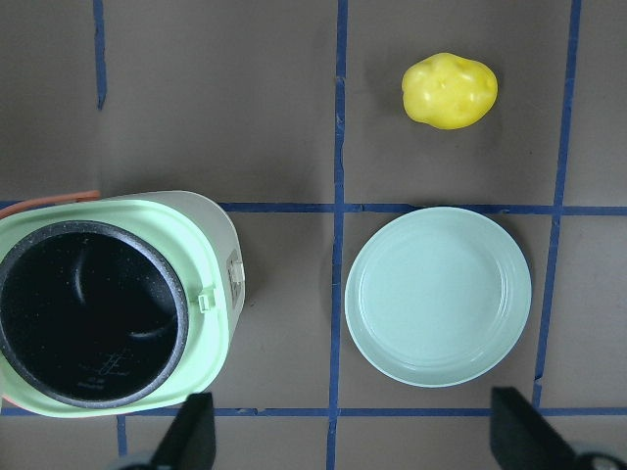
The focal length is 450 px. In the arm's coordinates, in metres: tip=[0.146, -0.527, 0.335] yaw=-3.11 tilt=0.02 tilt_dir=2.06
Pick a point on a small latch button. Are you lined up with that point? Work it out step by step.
Small latch button: at (236, 279)
Going straight down, the gripper lands at: (324, 252)
Error right in the image ≈ -0.079 m
Error up in the image ≈ -0.006 m
Image right, in the arm's axes = (cos(yaw), sin(yaw)) = (cos(-3.11), sin(-3.11)) = (-1.000, -0.032)
Image up, in the arm's axes = (-sin(yaw), cos(yaw)) = (0.032, -1.000)
Move = error right · image right + error up · image up = -0.079 · (-1.000, -0.032) + (-0.006) · (0.032, -1.000) = (0.079, 0.009) m
Target = tip + move = (0.146, -0.527) + (0.079, 0.009) = (0.225, -0.518) m
Distance to move = √(0.079² + 0.009²) = 0.080 m
Lined up (within 0.02 m)? 0.080 ≥ 0.02, so no
